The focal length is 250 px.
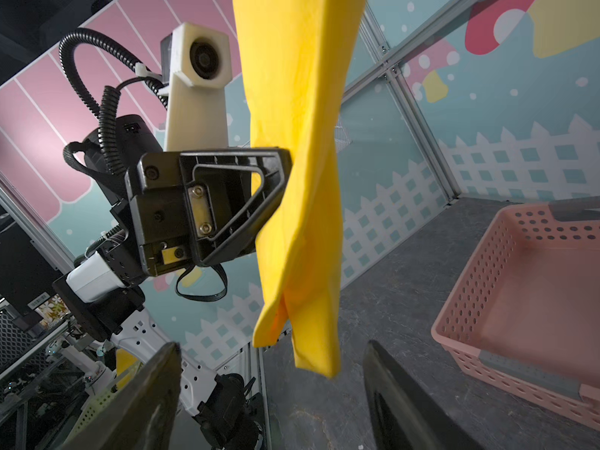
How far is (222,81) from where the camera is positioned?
161 mm

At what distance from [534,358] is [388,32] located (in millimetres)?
710

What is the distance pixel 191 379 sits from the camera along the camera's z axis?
421 mm

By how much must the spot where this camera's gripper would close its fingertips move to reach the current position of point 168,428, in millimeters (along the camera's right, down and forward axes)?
(-32, 17, -13)

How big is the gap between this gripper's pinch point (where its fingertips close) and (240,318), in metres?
0.73

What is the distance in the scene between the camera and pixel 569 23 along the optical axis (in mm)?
414

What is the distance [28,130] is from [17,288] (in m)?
0.44

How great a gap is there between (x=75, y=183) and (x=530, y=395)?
95.9cm

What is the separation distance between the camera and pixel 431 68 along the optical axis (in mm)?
643

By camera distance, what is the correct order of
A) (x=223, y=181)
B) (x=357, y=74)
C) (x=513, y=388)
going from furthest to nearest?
(x=357, y=74) → (x=513, y=388) → (x=223, y=181)

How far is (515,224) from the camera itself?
19.91 inches

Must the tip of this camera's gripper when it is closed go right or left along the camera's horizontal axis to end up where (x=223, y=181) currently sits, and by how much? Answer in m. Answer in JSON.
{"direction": "left", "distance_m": 0.036}

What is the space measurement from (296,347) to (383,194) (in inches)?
29.72

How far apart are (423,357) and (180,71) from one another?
1.695ft

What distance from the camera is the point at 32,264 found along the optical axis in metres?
0.68

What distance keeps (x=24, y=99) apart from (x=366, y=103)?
91.3 cm

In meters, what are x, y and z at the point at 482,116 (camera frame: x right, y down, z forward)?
(0.411, -0.234, 0.615)

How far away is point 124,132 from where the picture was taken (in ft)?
0.63

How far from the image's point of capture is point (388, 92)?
2.472 feet

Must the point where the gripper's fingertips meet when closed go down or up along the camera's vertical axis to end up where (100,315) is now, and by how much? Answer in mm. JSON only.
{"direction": "down", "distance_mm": 91}

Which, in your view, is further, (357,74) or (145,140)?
(357,74)

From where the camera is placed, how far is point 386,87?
29.50 inches

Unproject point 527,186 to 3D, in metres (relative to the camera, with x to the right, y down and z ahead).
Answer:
(0.511, -0.085, 0.632)

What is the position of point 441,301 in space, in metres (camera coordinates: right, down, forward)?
(0.271, 0.138, 0.530)

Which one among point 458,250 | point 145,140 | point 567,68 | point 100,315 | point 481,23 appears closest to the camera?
point 145,140

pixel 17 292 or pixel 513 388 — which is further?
pixel 17 292

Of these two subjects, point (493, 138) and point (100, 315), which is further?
point (493, 138)
